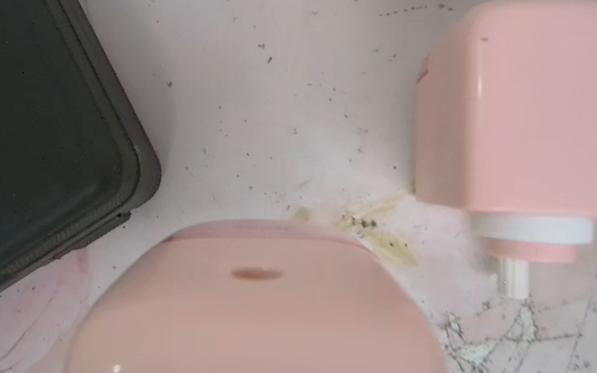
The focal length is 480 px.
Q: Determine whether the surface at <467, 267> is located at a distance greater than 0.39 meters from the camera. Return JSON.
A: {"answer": false}
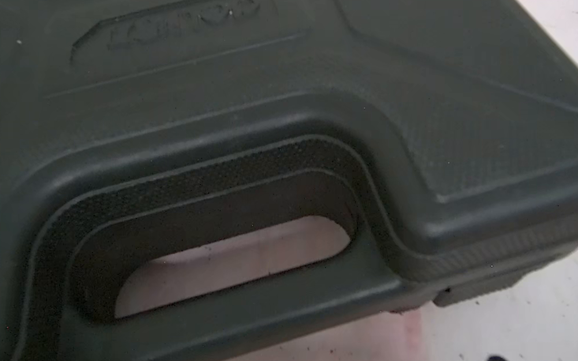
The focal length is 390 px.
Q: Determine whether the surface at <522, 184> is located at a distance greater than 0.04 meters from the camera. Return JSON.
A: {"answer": true}
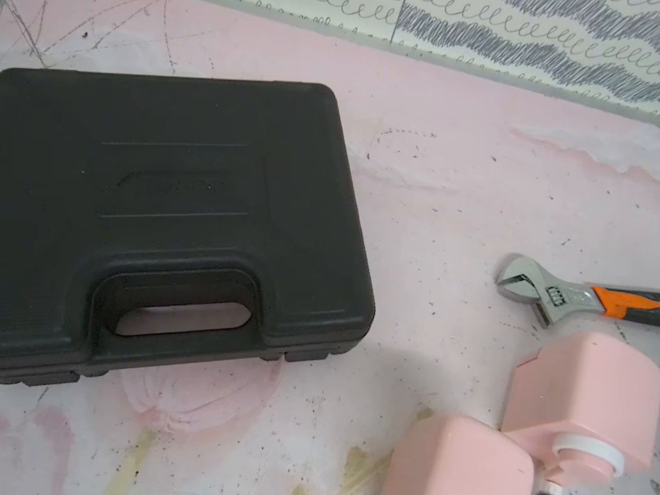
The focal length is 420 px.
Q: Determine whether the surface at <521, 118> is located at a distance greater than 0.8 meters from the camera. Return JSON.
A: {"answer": false}
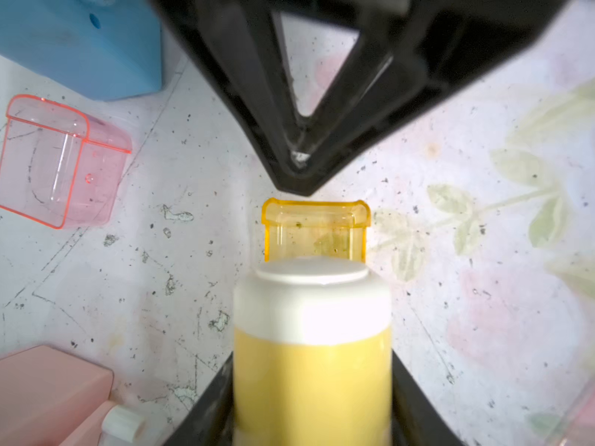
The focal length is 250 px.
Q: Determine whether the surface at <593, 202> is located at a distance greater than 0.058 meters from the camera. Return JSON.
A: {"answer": true}
